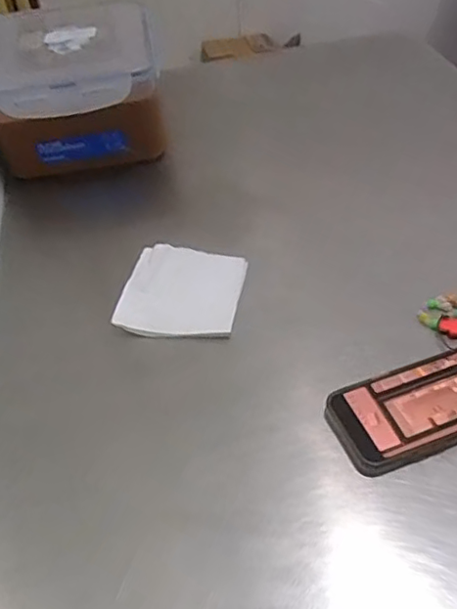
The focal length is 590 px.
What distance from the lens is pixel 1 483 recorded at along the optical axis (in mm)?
447

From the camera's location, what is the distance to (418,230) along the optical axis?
63.4 cm

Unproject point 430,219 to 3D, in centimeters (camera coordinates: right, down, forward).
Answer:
(21.8, -9.2, 64.0)

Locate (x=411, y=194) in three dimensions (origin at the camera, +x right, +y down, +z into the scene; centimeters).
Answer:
(20.7, -12.5, 67.2)

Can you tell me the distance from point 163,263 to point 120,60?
0.960ft

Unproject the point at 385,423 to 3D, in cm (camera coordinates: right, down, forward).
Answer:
(11.9, 9.1, 44.3)

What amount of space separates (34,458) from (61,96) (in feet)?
1.385

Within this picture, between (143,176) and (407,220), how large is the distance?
1.109 feet

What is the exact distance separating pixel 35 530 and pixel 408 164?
1.860 ft

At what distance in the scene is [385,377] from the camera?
0.474 metres

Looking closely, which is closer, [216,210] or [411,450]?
[411,450]

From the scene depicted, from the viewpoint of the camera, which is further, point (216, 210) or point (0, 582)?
point (216, 210)

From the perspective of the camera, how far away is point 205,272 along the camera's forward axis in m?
0.599

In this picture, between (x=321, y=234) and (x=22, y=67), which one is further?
(x=22, y=67)

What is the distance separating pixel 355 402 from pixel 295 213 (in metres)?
0.276

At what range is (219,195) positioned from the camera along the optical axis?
0.725 metres

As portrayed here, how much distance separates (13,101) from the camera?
2.262 feet

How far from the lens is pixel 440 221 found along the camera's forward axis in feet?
2.088

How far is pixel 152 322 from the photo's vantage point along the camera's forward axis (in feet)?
1.796

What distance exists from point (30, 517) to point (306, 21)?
77.69 inches

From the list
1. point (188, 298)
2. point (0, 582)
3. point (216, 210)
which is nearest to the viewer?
point (0, 582)

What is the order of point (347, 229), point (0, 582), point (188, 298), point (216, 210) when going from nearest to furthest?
point (0, 582), point (188, 298), point (347, 229), point (216, 210)

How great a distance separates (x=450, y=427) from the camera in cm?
43.5
